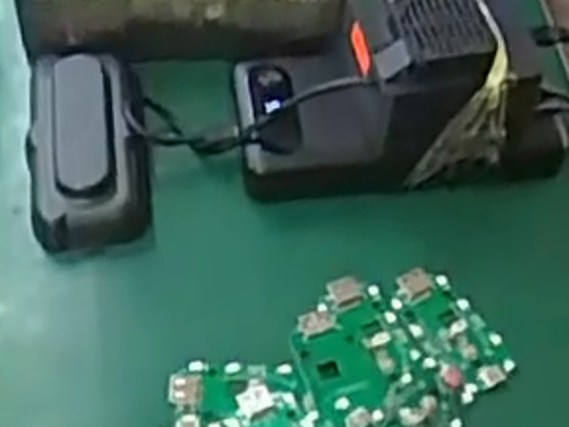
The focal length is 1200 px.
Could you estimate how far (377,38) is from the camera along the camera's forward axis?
539mm

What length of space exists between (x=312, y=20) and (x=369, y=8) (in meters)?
0.054

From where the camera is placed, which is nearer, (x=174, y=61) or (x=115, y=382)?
(x=115, y=382)

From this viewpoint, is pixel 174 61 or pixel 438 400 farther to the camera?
pixel 174 61

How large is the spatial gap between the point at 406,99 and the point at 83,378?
188 millimetres

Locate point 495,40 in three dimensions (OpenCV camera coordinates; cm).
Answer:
(9.2, -7.6, 52.1)

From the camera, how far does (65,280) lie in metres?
0.545

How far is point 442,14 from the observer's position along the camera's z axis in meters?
0.529

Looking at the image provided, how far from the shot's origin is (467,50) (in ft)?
1.704

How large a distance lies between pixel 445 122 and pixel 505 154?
0.047 m

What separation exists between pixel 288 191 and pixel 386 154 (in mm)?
51

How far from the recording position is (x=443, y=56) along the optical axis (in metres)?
0.518

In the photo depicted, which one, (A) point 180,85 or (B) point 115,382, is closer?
(B) point 115,382

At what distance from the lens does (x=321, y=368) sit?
0.508 meters

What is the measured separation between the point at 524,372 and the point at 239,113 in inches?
7.03

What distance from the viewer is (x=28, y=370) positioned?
53.2 centimetres

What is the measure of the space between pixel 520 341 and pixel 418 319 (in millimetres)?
46

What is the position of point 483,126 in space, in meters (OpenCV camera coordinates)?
(0.090, -0.039, 0.538)

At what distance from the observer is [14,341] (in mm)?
530

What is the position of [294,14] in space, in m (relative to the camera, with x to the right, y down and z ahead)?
(0.005, -0.099, 0.597)

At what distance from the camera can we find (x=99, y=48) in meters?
0.609
